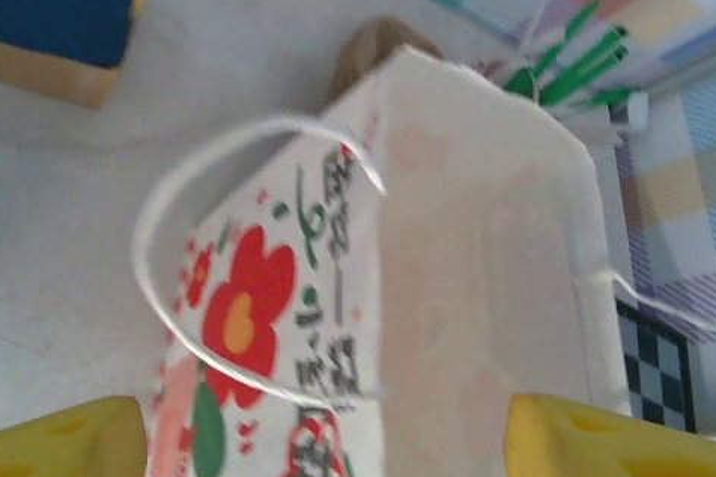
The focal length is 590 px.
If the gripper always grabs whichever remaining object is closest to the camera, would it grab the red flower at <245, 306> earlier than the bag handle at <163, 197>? yes
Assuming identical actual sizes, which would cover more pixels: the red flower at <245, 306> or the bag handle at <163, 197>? the red flower
